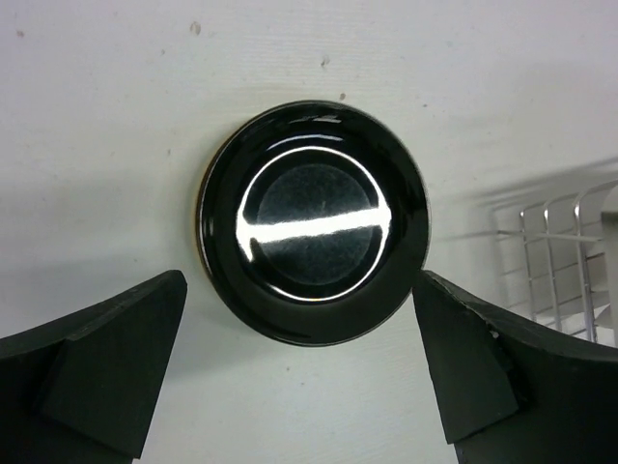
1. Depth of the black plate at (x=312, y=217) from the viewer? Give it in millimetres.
260 mm
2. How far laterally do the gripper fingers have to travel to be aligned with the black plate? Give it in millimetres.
Right 6 mm
